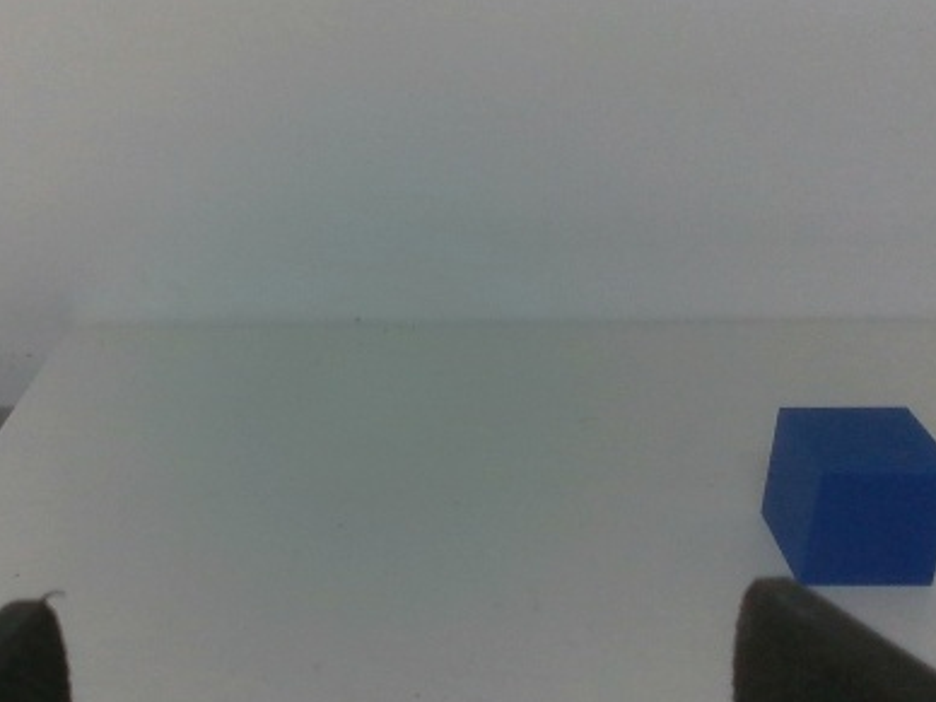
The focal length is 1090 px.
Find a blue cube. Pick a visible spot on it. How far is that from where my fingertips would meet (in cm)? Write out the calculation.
Where the fingertips would meet: at (402, 673), depth ≈ 11.9 cm
Blue cube: at (862, 471), depth ≈ 39.1 cm
Ahead = object depth - fingertip depth = 39.1 - 11.9 = 27.2 cm
Right of the fingertips ≈ 17.3 cm
Down from the fingertips ≈ -0.2 cm
Straight-line distance = √(ahead² + right² + down²) = √(27.2² + 17.3² + (-0.2)²) = 32.2 cm
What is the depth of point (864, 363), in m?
0.583
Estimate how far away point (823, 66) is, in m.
0.572
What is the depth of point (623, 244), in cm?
62.0
